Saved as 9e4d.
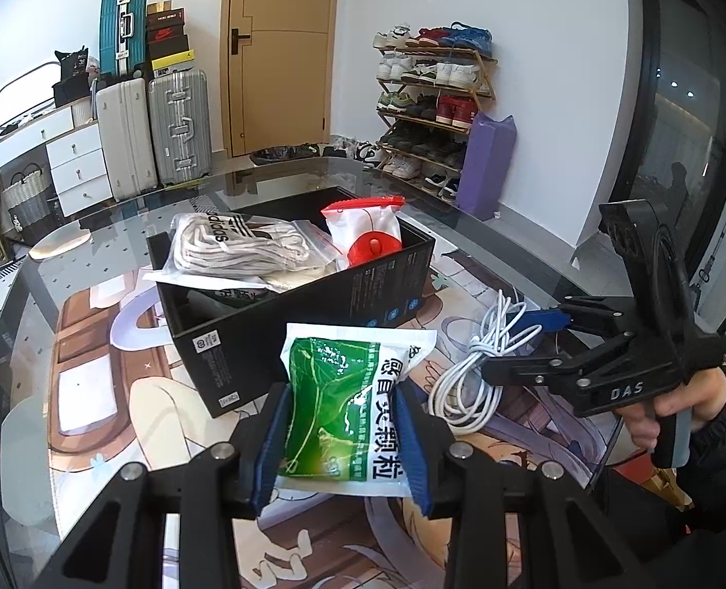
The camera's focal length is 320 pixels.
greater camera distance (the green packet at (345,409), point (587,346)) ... point (587,346)
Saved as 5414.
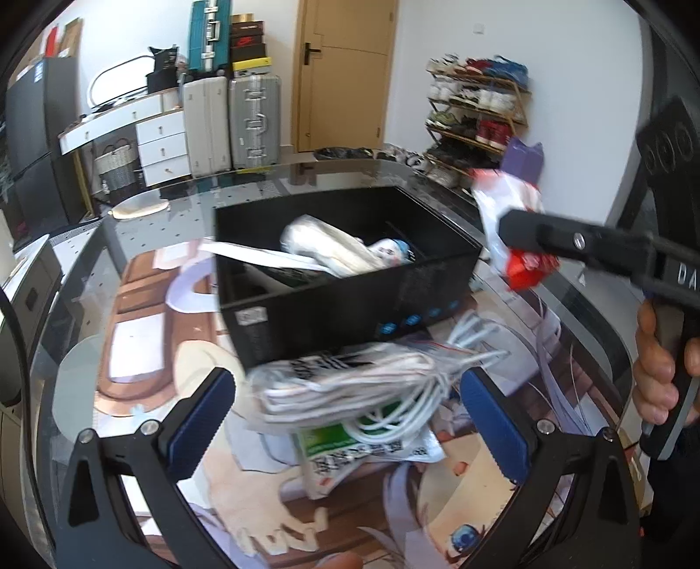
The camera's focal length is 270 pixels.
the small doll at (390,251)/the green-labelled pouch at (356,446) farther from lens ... small doll
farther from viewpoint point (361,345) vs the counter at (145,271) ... counter at (145,271)
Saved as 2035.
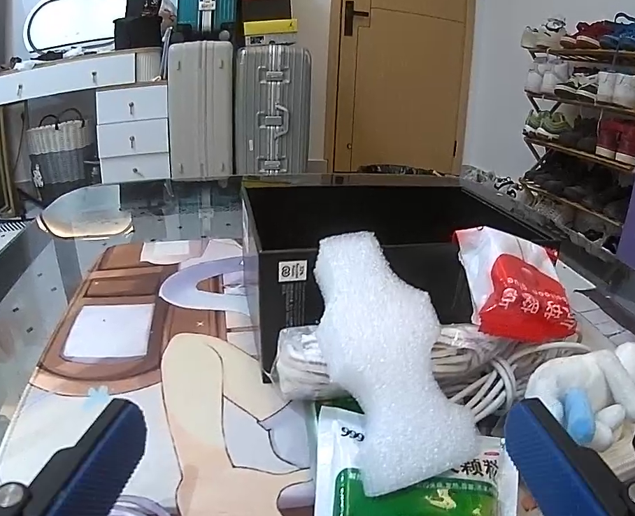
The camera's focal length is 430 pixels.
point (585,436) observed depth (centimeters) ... 11.5
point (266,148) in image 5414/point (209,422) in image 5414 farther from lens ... point (266,148) in image 5414
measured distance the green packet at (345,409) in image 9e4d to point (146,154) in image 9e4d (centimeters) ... 192.4
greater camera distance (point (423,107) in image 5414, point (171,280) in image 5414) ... point (423,107) in image 5414
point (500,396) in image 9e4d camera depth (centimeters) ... 20.2
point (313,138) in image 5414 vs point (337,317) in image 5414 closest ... point (337,317) in image 5414
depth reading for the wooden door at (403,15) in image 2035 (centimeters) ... 225.6
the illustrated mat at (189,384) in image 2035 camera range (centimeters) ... 20.8
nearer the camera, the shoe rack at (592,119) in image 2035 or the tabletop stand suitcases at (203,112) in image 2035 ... shoe rack
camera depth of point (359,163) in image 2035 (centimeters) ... 263.0
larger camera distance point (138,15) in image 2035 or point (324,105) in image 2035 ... point (324,105) in image 2035
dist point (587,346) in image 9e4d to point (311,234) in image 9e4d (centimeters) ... 28.1
